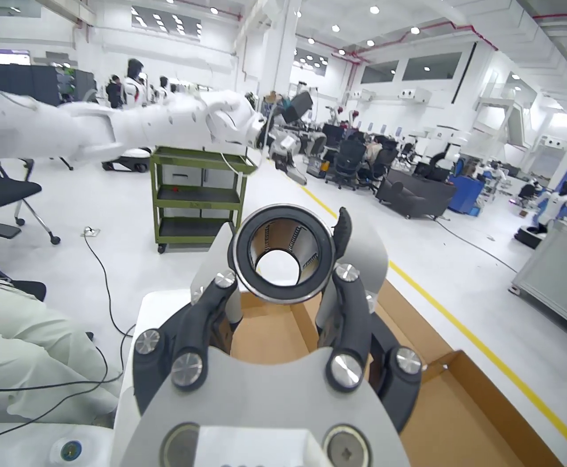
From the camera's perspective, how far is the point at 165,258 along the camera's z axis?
160.4 cm

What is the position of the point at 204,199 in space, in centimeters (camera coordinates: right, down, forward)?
(-57.6, -18.1, 162.7)

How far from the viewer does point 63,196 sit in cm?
205.7

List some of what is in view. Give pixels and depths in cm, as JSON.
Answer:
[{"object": "box floor", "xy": [266, 331], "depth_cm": 57.9}, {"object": "hollow bearing", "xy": [284, 292], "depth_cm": 9.8}]

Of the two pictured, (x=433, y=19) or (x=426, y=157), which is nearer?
(x=426, y=157)

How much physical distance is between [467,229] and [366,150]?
7.336 feet

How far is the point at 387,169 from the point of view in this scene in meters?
3.901

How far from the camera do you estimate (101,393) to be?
623 millimetres

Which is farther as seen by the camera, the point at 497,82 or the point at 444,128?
the point at 497,82

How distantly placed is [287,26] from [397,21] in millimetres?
2548

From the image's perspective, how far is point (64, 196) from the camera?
6.757ft

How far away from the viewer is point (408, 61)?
5.447 metres

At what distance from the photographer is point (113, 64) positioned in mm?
5124

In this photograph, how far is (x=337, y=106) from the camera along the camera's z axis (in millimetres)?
6079

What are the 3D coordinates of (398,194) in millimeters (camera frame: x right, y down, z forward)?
(1914, -458, 3376)

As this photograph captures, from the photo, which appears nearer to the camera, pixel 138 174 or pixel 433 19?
pixel 138 174

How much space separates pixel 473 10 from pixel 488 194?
3.637 meters

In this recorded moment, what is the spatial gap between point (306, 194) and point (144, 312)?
10.031 feet
